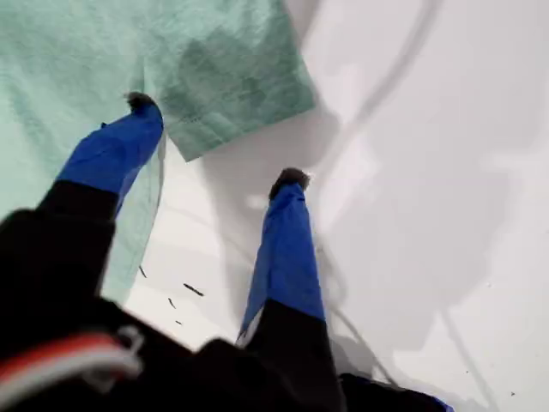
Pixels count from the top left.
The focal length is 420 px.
[request] How far does the camera sit from the point at (x=273, y=150), in cm? Digits only.
[reply] 23
[request] What distance separates the point at (x=473, y=101) from the point at (x=348, y=128), in cm? Digits only.
[reply] 6
[request] Could you tell me how far apart the point at (x=166, y=158) and the point at (x=273, y=150) really are, in cm? Digits only.
[reply] 7
[request] Tell me whether the point at (x=473, y=101) is closer to the camera than the point at (x=166, y=158). True or false?
[reply] True.
